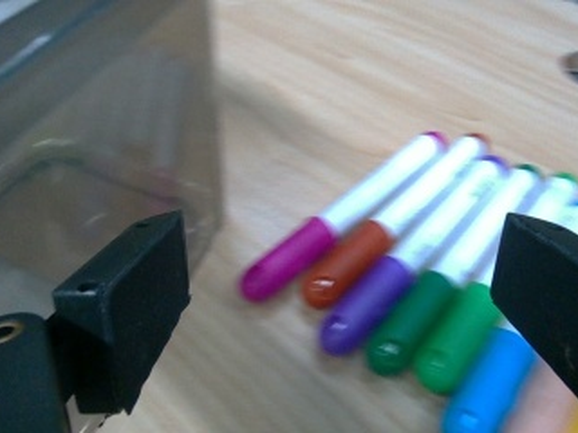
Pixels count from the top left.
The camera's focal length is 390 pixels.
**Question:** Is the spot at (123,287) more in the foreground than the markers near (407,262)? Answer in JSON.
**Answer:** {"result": true}

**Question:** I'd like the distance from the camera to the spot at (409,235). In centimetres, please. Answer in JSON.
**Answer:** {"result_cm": 17.2}

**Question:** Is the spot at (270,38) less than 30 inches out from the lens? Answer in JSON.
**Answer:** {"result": true}

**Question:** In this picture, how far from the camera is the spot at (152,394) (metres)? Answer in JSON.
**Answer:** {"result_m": 0.149}

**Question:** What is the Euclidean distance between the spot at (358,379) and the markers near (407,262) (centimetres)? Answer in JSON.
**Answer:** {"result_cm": 5.1}

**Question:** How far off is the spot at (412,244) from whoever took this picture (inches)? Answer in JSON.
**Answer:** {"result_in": 6.6}

